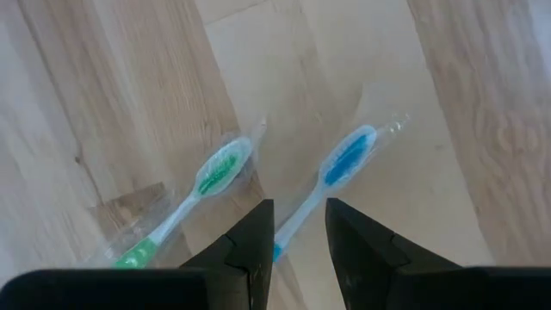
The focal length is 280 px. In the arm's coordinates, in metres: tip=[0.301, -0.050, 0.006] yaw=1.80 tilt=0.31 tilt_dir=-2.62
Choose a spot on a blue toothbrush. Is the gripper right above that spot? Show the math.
Blue toothbrush: at (343, 165)
Going straight down, the gripper lands at: (303, 197)
Error right in the image ≈ 0.017 m
Error up in the image ≈ 0.015 m
Image right, in the arm's axes = (cos(yaw), sin(yaw)) = (cos(1.80), sin(1.80)) = (-0.227, 0.974)
Image up, in the arm's axes = (-sin(yaw), cos(yaw)) = (-0.974, -0.227)
Move = error right · image right + error up · image up = 0.017 · (-0.227, 0.974) + 0.015 · (-0.974, -0.227) = (-0.018, 0.013) m
Goal = tip + move = (0.301, -0.050) + (-0.018, 0.013) = (0.283, -0.037) m
Distance to move = √((-0.018)² + 0.013²) = 0.022 m
Lined up (within 0.02 m)? 0.022 ≥ 0.02, so no
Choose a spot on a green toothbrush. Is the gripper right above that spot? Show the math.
Green toothbrush: at (215, 176)
Going straight down, the gripper lands at: (303, 197)
Error right in the image ≈ -0.039 m
Error up in the image ≈ 0.010 m
Image right, in the arm's axes = (cos(yaw), sin(yaw)) = (cos(1.80), sin(1.80)) = (-0.227, 0.974)
Image up, in the arm's axes = (-sin(yaw), cos(yaw)) = (-0.974, -0.227)
Move = error right · image right + error up · image up = -0.039 · (-0.227, 0.974) + 0.010 · (-0.974, -0.227) = (-0.001, -0.040) m
Goal = tip + move = (0.301, -0.050) + (-0.001, -0.040) = (0.300, -0.090) m
Distance to move = √((-0.001)² + (-0.040)²) = 0.040 m
Lined up (within 0.02 m)? 0.040 ≥ 0.02, so no
